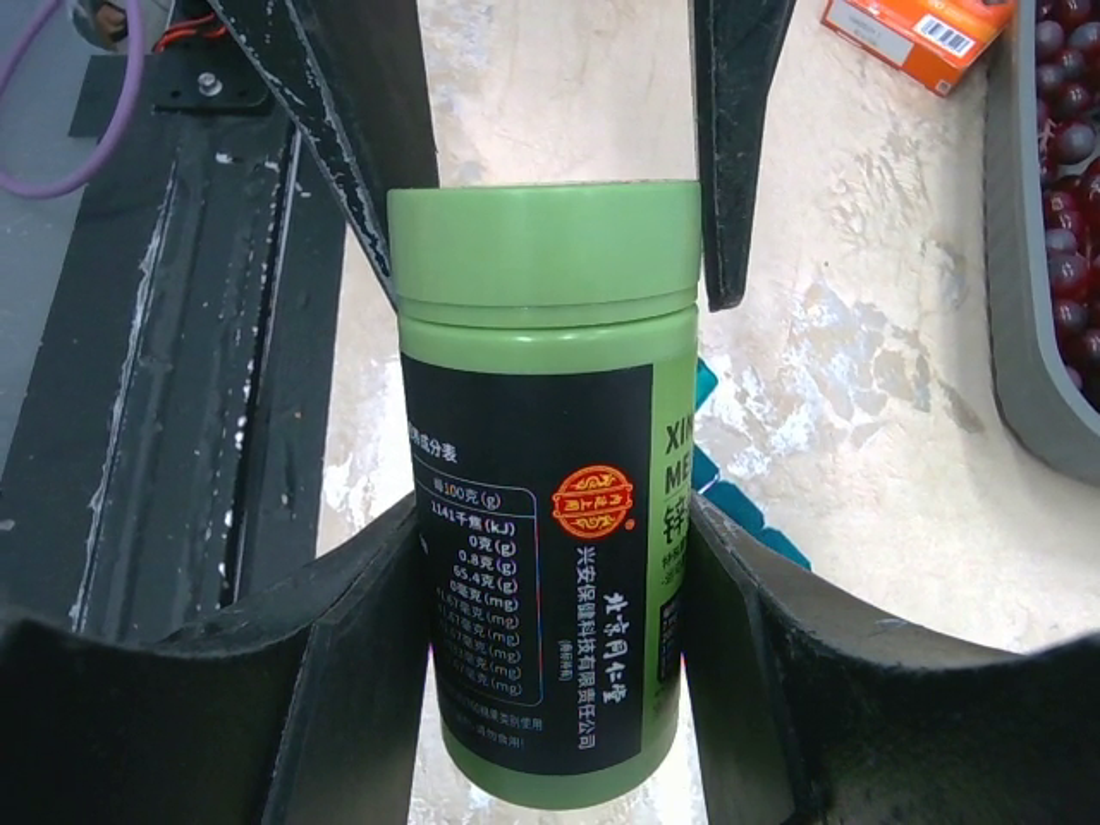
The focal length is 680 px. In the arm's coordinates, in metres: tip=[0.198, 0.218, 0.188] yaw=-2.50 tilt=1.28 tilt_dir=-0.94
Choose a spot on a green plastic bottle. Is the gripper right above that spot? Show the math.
Green plastic bottle: pixel (547, 318)
Going straight down, the gripper lands at: (557, 504)
Offset right in the image: about -0.002 m
Offset up in the image: about 0.007 m
Image right, in the arm's axes = (cos(yaw), sin(yaw)) = (cos(-2.50), sin(-2.50)) = (-0.801, -0.598)
Image up, in the arm's axes = (-sin(yaw), cos(yaw)) = (0.598, -0.801)
Move = offset right * image right + offset up * image up = -0.002 * (-0.801, -0.598) + 0.007 * (0.598, -0.801) = (0.006, -0.004) m
New position = tip + move = (0.198, 0.218) + (0.006, -0.004) = (0.204, 0.214) m
Distance to move = sqrt(0.006^2 + (-0.004)^2) = 0.007 m
Lined up (within 0.02 m)? 0.007 < 0.02, so yes
